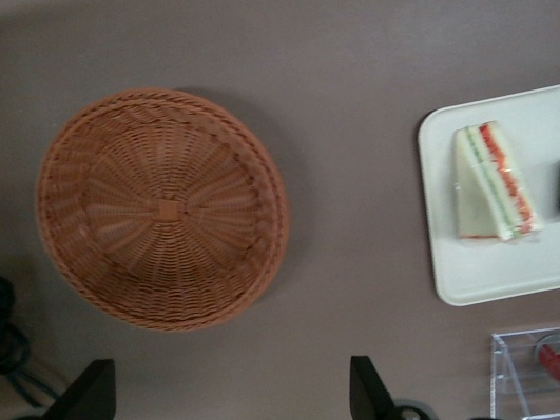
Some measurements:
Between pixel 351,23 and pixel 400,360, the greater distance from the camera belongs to pixel 400,360.
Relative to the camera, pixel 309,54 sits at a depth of 47.5 centimeters.
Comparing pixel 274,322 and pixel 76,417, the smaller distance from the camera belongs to pixel 76,417.
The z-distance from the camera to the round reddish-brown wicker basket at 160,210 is 52.0 centimeters.
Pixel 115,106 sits 44.1 centimeters from the camera.
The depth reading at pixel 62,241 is 50.3 centimeters.
